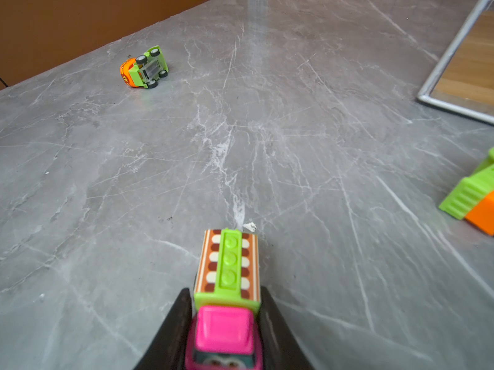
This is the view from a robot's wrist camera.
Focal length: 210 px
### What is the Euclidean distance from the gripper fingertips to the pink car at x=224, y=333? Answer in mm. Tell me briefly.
The pink car at x=224, y=333 lies roughly 24 mm from the fingertips.

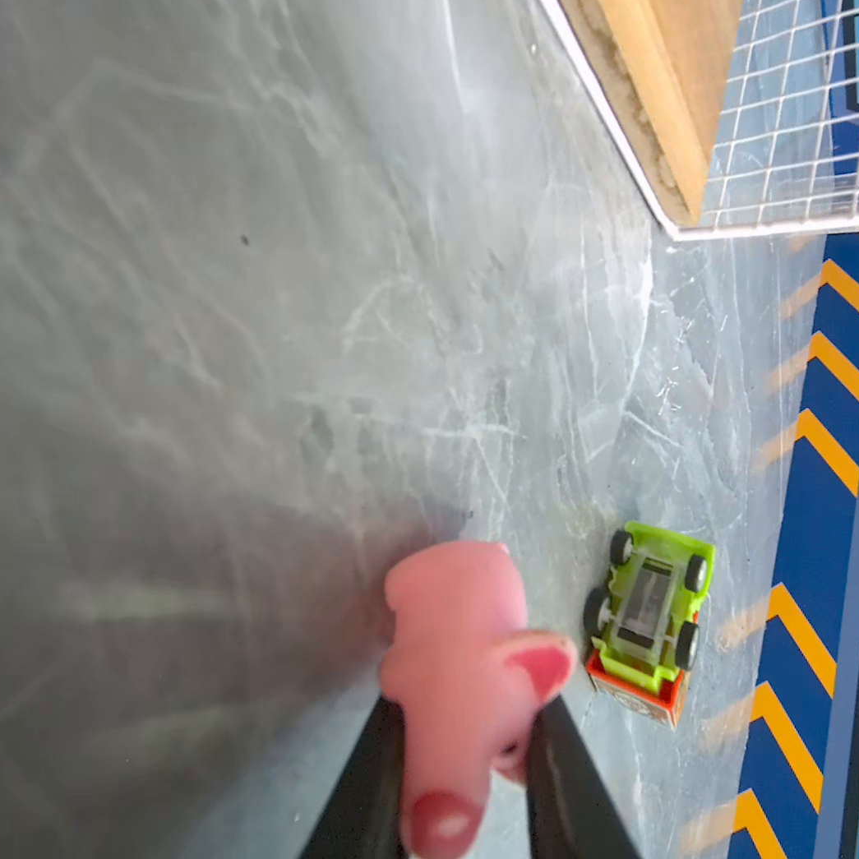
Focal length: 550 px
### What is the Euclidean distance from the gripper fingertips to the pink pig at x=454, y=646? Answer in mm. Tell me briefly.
The pink pig at x=454, y=646 lies roughly 16 mm from the fingertips.

